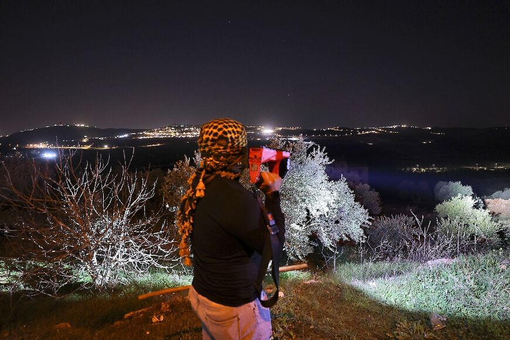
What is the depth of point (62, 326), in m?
4.97
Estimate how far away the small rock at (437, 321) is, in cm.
529.7
